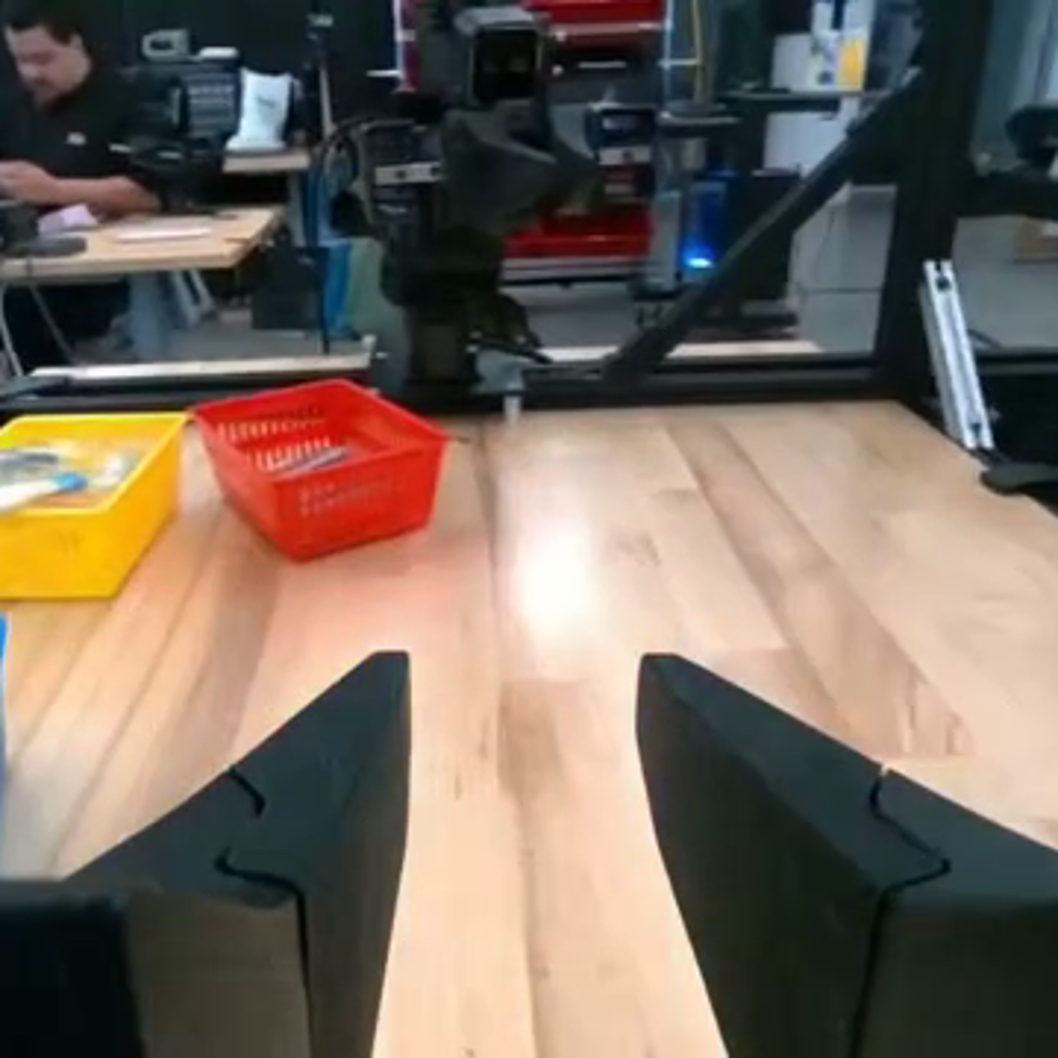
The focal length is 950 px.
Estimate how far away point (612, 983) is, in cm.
28.0
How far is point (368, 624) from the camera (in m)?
0.47
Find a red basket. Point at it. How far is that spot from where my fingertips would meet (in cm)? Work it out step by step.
Where the fingertips would meet: pixel (531, 704), depth ≈ 11.0 cm
Red basket: pixel (360, 501), depth ≈ 52.7 cm
Forward = object depth - fingertip depth = 52.7 - 11.0 = 41.7 cm
Right of the fingertips ≈ -5.6 cm
Down from the fingertips ≈ -3.9 cm
Total distance = sqrt(forward^2 + right^2 + down^2) = sqrt(41.7^2 + (-5.6)^2 + (-3.9)^2) = 42.3 cm
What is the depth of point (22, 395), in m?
0.78
